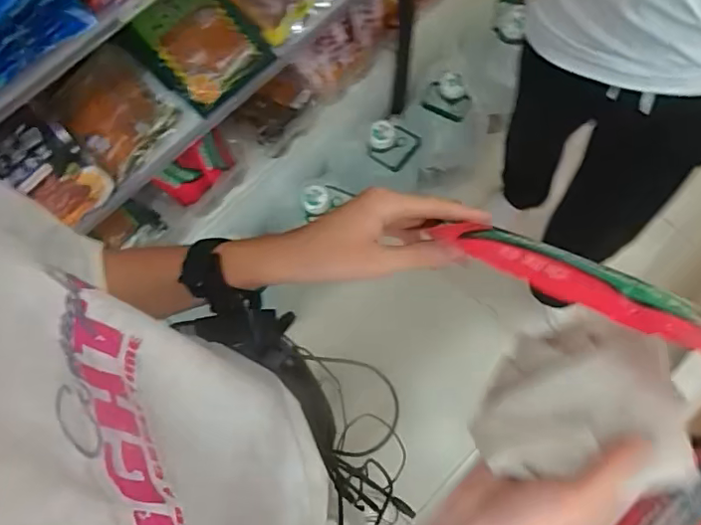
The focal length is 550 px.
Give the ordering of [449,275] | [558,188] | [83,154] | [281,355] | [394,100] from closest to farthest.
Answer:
1. [281,355]
2. [83,154]
3. [558,188]
4. [394,100]
5. [449,275]

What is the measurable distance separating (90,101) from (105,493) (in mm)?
903

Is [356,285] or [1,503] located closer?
[1,503]

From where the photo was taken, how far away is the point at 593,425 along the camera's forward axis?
35.4 centimetres

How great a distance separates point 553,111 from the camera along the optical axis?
1487 mm

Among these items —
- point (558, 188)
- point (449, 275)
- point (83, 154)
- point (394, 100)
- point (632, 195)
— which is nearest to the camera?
point (83, 154)

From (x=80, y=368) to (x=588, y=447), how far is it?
0.310 metres

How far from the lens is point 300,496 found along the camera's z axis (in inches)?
19.69

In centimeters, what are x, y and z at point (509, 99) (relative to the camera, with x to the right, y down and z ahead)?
(43.3, -44.1, 150.4)

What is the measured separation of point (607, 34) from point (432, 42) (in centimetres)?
73.1

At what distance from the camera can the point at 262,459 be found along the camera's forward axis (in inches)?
18.29

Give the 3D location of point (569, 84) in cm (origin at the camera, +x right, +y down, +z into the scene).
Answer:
(55.8, -45.4, 140.8)

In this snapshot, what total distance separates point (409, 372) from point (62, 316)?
1585 millimetres

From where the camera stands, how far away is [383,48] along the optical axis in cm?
139.7

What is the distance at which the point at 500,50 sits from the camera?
4.736 feet

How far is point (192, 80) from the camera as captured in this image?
100.5cm

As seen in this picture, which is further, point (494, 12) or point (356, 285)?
point (356, 285)

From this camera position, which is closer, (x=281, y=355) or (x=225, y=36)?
(x=281, y=355)

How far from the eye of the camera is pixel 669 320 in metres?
0.315

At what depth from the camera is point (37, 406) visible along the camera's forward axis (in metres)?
0.266

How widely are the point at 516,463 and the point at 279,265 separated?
0.220 metres

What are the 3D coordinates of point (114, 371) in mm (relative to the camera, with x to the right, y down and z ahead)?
(-142, 66, 336)

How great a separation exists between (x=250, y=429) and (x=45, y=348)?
0.202 meters
